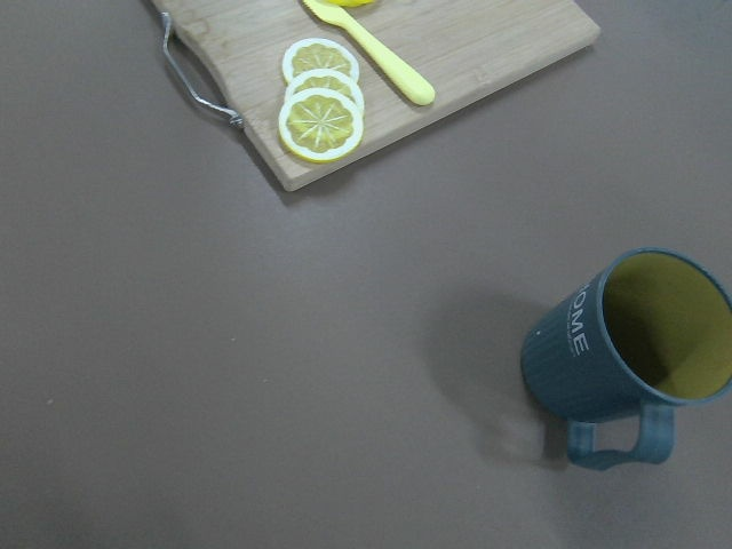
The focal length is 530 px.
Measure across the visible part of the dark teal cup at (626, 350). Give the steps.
Real size ≈ 7.7 cm
Edge pixels: (577, 291), (674, 407)
Size in the image = √((674 - 577)² + (407 - 291)²) = 151 px
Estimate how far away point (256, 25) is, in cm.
40.6
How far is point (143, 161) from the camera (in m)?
0.362
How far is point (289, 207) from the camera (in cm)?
36.8
